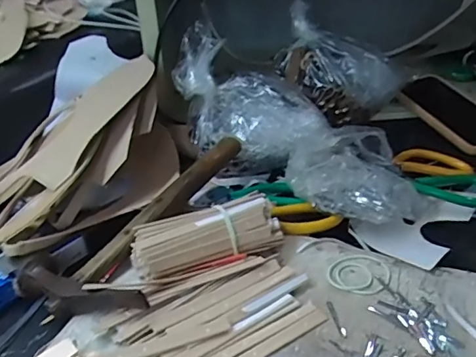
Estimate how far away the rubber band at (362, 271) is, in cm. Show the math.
Endpoints: (327, 268), (390, 279)
Physical span: about 5.1 cm
Apparent span = sqrt((390 - 327)^2 + (279 - 268)^2) = 64 px
Focal length: about 480 px
Depth = focal length * physical span / apparent span = 480 * 5.1 / 64 = 38.2 cm
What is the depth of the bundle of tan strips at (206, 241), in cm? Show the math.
Endpoints: (132, 263), (278, 221)
Physical span: about 12.3 cm
Apparent span = sqrt((278 - 132)^2 + (263 - 221)^2) = 152 px
Depth = focal length * physical span / apparent span = 480 * 12.3 / 152 = 38.8 cm
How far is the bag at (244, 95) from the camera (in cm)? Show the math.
Endpoints: (181, 42), (293, 148)
Physical span: about 16.9 cm
Apparent span = sqrt((293 - 181)^2 + (148 - 42)^2) = 154 px
Depth = focal length * physical span / apparent span = 480 * 16.9 / 154 = 52.7 cm
